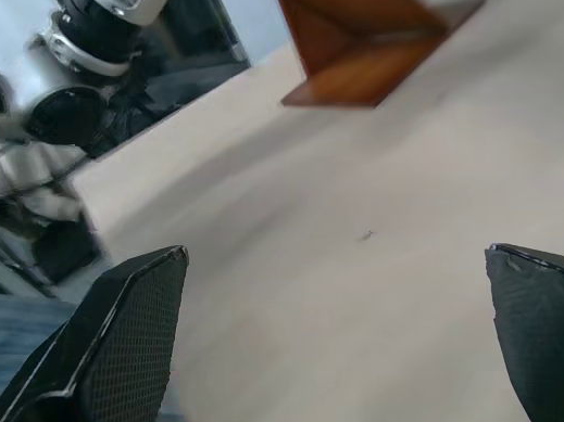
The distance between the camera and pixel column 351, row 127 comes out to 47.4 centimetres.
Given pixel column 155, row 340 and pixel column 8, row 106, the farther one from the lens is pixel column 8, row 106.
From the camera's viewpoint, the farther of pixel column 290, row 224 and pixel column 199, row 215 is pixel column 199, row 215.
